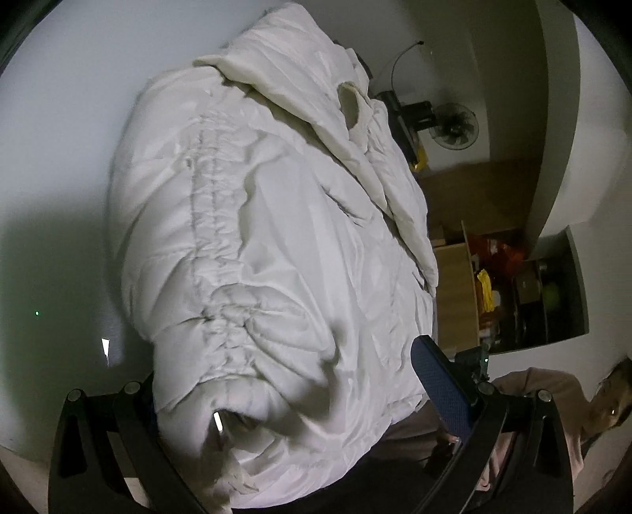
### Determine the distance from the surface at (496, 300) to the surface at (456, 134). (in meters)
Approx. 1.34 m

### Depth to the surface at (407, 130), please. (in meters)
Approx. 1.50 m

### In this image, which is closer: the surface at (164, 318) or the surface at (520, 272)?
The surface at (164, 318)

